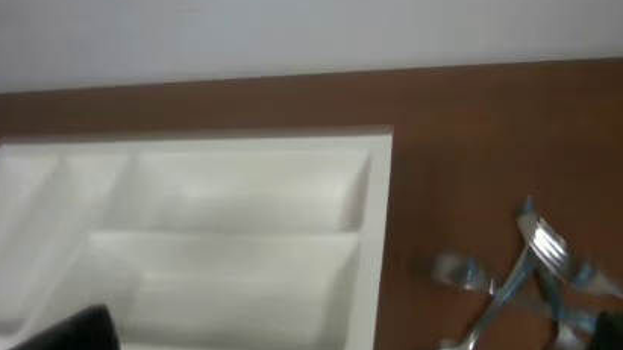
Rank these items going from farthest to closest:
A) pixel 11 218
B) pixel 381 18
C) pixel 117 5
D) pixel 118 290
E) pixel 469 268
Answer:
pixel 117 5, pixel 381 18, pixel 11 218, pixel 118 290, pixel 469 268

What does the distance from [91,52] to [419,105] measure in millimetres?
456

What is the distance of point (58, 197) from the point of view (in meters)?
0.538

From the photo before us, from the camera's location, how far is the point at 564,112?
1.611 feet

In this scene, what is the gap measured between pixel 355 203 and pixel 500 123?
18.3 centimetres

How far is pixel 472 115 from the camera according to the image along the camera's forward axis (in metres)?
0.514

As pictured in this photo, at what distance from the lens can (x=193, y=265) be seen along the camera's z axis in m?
0.436

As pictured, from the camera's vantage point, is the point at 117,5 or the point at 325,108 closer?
the point at 325,108

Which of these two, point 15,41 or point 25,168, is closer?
point 25,168

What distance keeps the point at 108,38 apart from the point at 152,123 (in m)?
0.156

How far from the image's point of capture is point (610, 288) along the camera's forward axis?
13.84 inches

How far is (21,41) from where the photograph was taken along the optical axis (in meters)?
0.693

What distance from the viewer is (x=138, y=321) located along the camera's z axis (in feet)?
1.367

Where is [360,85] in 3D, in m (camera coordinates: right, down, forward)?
(0.060, -0.109, 0.594)

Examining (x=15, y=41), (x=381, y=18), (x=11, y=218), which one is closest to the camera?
(x=11, y=218)

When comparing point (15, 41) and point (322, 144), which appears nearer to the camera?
point (322, 144)

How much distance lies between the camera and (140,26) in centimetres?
65.7

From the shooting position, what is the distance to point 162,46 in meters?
0.673

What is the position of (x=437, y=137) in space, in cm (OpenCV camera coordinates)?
(13.2, -4.0, 50.2)

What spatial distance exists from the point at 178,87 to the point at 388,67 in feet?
0.921

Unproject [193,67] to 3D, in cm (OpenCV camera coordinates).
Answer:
(-16.1, -14.9, 68.9)

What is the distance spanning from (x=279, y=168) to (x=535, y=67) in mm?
328

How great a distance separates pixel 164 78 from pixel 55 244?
28.8cm
